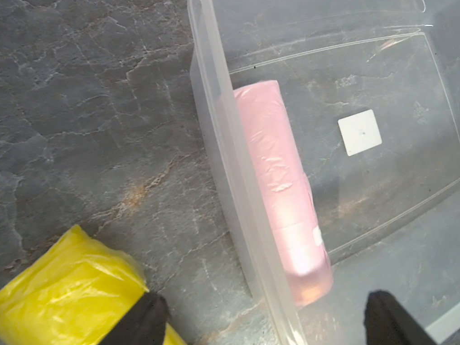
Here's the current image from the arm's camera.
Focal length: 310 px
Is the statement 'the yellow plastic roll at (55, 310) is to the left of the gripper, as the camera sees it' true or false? True
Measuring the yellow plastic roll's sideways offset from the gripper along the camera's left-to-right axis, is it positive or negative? Negative
